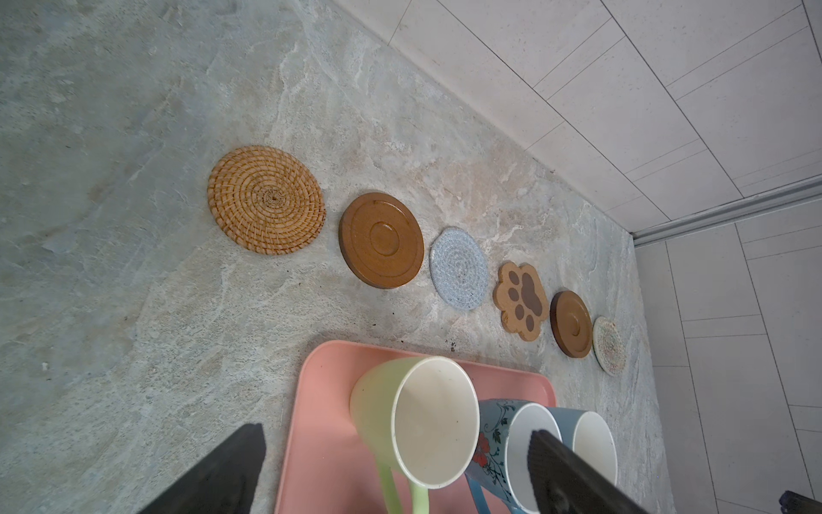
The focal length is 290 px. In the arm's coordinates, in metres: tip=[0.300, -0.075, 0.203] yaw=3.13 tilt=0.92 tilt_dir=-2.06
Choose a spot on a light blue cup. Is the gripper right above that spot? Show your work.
Light blue cup: at (509, 418)
Spot straight below the gripper: (279, 399)
Offset right in the picture ~ 0.177 m
Offset up in the picture ~ -0.017 m
Picture right, in the arm's axes = (cos(yaw), sin(yaw)) = (cos(3.13), sin(3.13)) = (-1.000, 0.012)
Picture up, in the arm's axes = (-sin(yaw), cos(yaw)) = (-0.012, -1.000)
Move = offset right * picture right + offset up * picture up = 0.177 * (-1.000, 0.012) + (-0.017) * (-0.012, -1.000) = (-0.177, 0.019) m
Target = tip + move = (0.300, -0.075) + (-0.177, 0.019) = (0.123, -0.056) m
Length of the move = sqrt((-0.177)**2 + 0.019**2) = 0.178 m
Lined up (within 0.02 m)? 0.178 >= 0.02, so no
